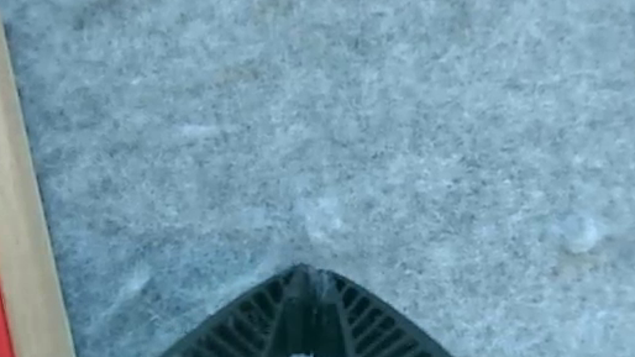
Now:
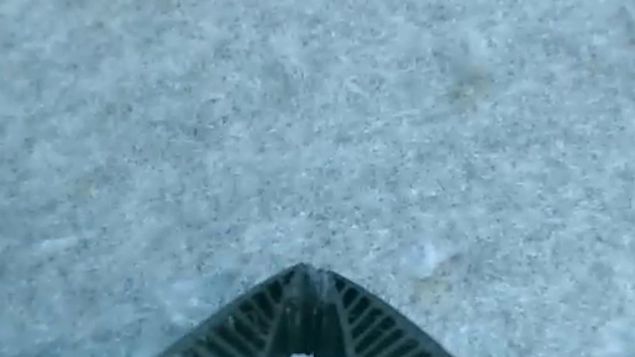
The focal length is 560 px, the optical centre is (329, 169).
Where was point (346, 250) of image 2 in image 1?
[493, 204]
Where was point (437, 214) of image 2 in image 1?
[599, 188]
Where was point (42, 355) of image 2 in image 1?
[167, 239]
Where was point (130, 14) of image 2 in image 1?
out of view
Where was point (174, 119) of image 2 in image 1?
[337, 26]
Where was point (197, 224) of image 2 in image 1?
[342, 142]
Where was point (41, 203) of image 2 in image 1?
[188, 85]
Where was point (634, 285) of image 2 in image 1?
out of view
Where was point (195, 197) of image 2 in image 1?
[346, 114]
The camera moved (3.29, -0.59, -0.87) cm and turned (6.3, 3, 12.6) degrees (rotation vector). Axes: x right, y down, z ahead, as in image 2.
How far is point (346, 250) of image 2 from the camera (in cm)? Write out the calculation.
Match in image 1: (493, 204)
Lens distortion: small
With the camera's turn undone = (493, 204) rotated by (-6.3, -3, -12.6) degrees = (474, 232)
Disparity in x = 474 - 346 = 128 px
Pixels from centre = 474 - 329 = 145 px
Depth = (focal length × move right - pixels from centre × move ahead) / disparity = (560 × 3.29 - 145 × (-0.87)) / 128 = (1842.4 - (-126.15)) / 128 = 1968.55 / 128 = 15.4 cm
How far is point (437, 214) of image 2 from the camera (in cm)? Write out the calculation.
Match in image 1: (599, 188)
Lens distortion: small
With the camera's turn undone = (599, 188) rotated by (-6.3, -3, -12.6) degrees = (569, 193)
Disparity in x = 569 - 437 = 132 px
Pixels from centre = 569 - 329 = 240 px
Depth = (focal length × move right - pixels from centre × move ahead) / disparity = (560 × 3.29 - 240 × (-0.87)) / 132 = (1842.4 - (-208.8)) / 132 = 2051.2 / 132 = 15.5 cm
